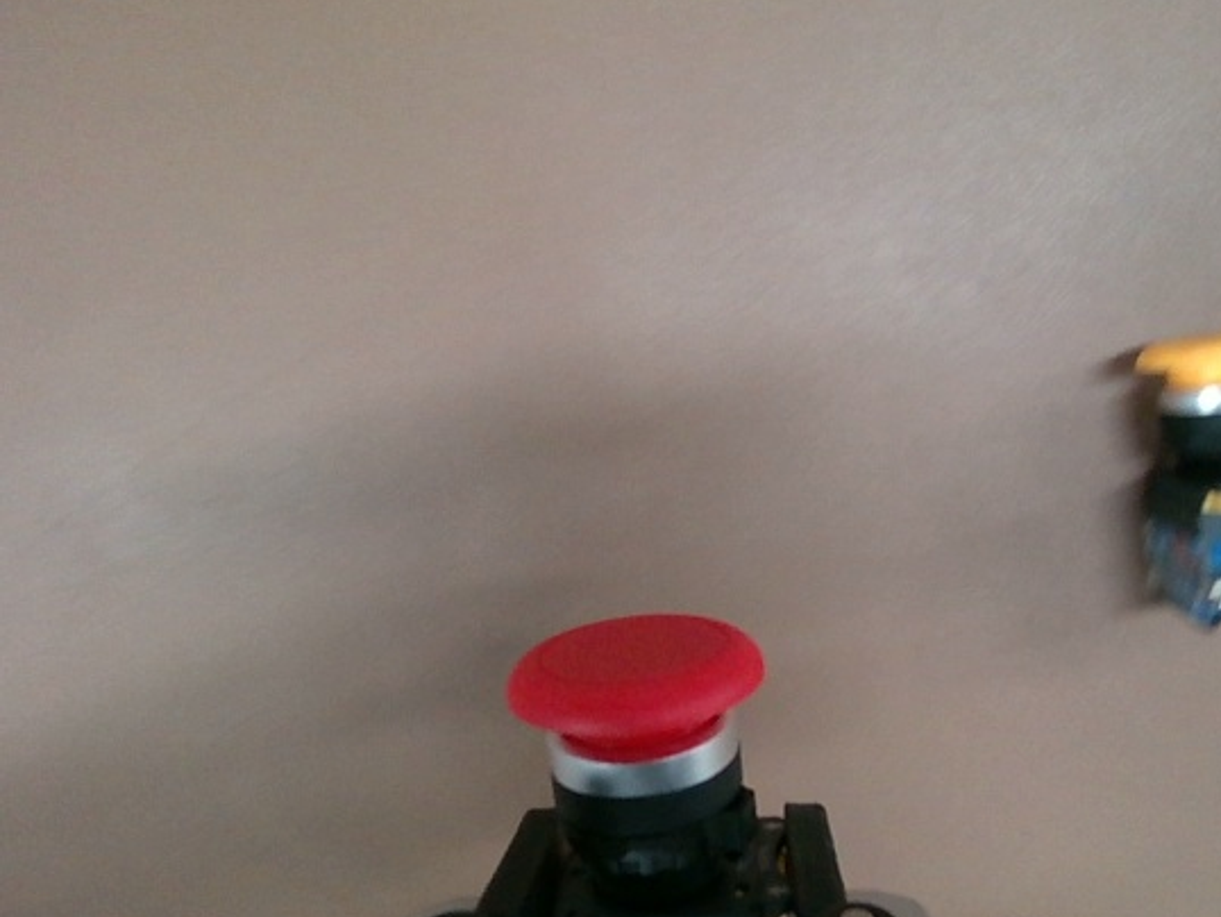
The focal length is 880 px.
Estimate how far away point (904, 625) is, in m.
0.276
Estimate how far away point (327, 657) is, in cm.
28.2
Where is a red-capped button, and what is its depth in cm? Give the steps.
Pixel: (632, 688)
Endpoints: (509, 688), (754, 688)
Apparent size = 754 - 509 = 245 px
True size ≈ 3.7 cm
Depth = focal length * true size / apparent size = 880 * 3.7 / 245 = 13.3 cm
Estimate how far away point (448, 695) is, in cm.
28.4
